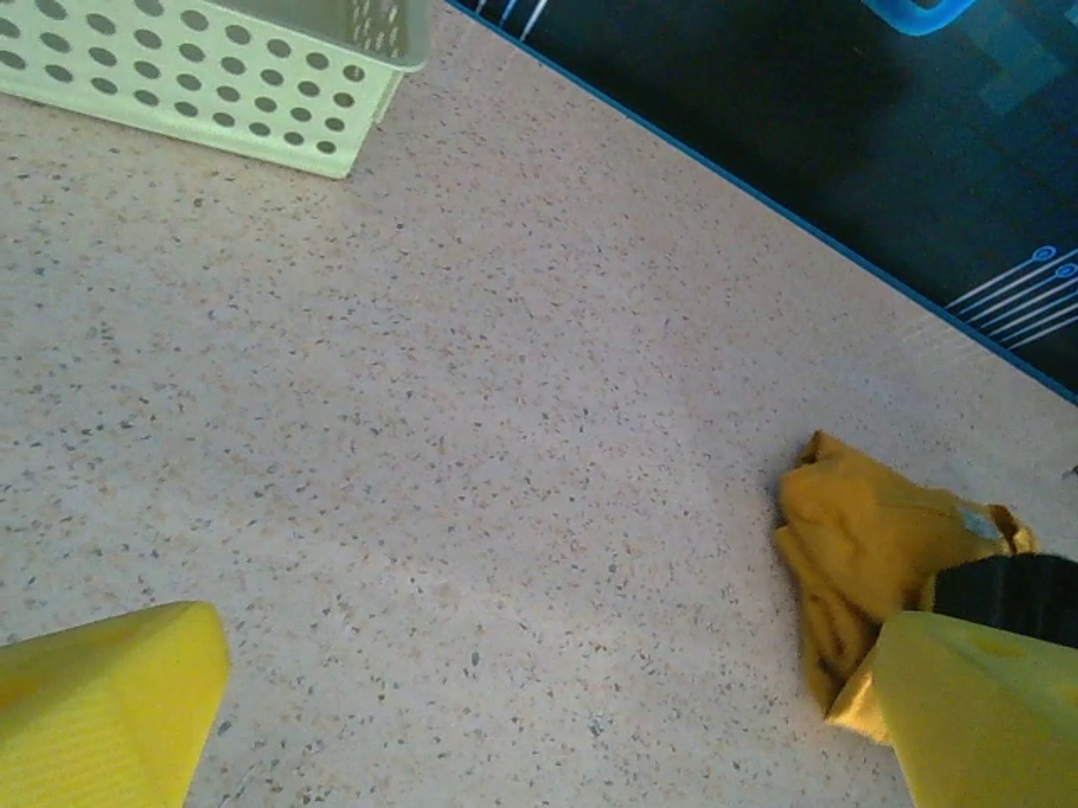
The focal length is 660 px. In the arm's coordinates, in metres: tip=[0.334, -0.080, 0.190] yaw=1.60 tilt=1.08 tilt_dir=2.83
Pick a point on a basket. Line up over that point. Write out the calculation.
Basket: at (287, 83)
Going straight down, the gripper lands at: (283, 712)
Error right in the image ≈ -0.055 m
Error up in the image ≈ 0.233 m
Image right, in the arm's axes = (cos(yaw), sin(yaw)) = (cos(1.60), sin(1.60)) = (-0.029, 1.000)
Image up, in the arm's axes = (-sin(yaw), cos(yaw)) = (-1.000, -0.029)
Move = error right × image right + error up × image up = -0.055 × (-0.029, 1.000) + 0.233 × (-1.000, -0.029) = (-0.231, -0.062) m
Goal = tip + move = (0.334, -0.080) + (-0.231, -0.062) = (0.103, -0.142) m
Length of the move = √((-0.231)² + (-0.062)²) = 0.239 m
Lined up to begin with (within 0.02 m)? 0.239 ≥ 0.02, so no
